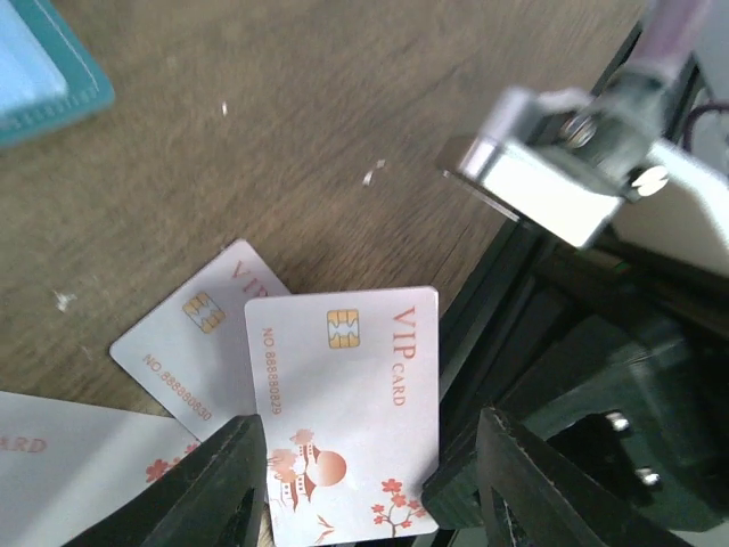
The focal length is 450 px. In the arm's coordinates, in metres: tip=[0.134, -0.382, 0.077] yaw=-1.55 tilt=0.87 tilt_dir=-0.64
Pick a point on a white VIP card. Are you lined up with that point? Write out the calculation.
White VIP card: pixel (345, 361)
Going straight down, the gripper lands at: (285, 423)
Offset right in the picture ≈ 0.011 m
Offset up in the picture ≈ 0.018 m
Picture right, in the arm's axes = (cos(yaw), sin(yaw)) = (cos(-1.55), sin(-1.55)) = (0.021, -1.000)
Picture up, in the arm's axes = (-sin(yaw), cos(yaw)) = (1.000, 0.021)
Move = offset right × picture right + offset up × picture up = 0.011 × (0.021, -1.000) + 0.018 × (1.000, 0.021) = (0.018, -0.011) m
Goal = tip + move = (0.134, -0.382) + (0.018, -0.011) = (0.152, -0.393) m
Length of the move = √(0.018² + (-0.011)²) = 0.021 m
Lined up (within 0.02 m)? 0.021 ≥ 0.02, so no
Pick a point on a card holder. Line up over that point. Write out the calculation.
Card holder: pixel (87, 94)
Going straight down, the gripper lands at: (285, 423)
Offset right in the picture ≈ -0.058 m
Offset up in the picture ≈ 0.091 m
Picture right, in the arm's axes = (cos(yaw), sin(yaw)) = (cos(-1.55), sin(-1.55)) = (0.021, -1.000)
Picture up, in the arm's axes = (-sin(yaw), cos(yaw)) = (1.000, 0.021)
Move = offset right × picture right + offset up × picture up = -0.058 × (0.021, -1.000) + 0.091 × (1.000, 0.021) = (0.090, 0.060) m
Goal = tip + move = (0.134, -0.382) + (0.090, 0.060) = (0.224, -0.322) m
Length of the move = √(0.090² + 0.060²) = 0.108 m
Lined up to begin with (within 0.02 m)? 0.108 ≥ 0.02, so no
